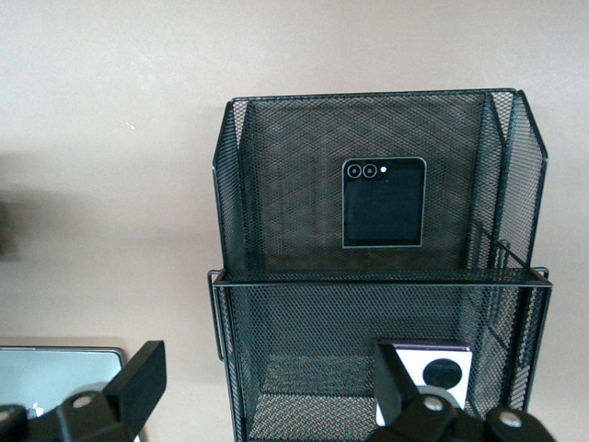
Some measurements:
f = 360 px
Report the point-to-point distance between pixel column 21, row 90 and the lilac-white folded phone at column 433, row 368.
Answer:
19.9 in
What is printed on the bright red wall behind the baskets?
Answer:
The wall is pale, not red, and no print is visible.
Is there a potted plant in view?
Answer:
No, there isn't one.
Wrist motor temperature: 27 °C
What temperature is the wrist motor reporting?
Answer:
The wrist motor is reporting 27 °C.
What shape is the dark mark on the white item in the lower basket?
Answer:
It is round.
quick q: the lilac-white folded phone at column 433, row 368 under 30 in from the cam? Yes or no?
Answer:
Yes
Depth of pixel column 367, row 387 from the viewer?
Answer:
16.9 in
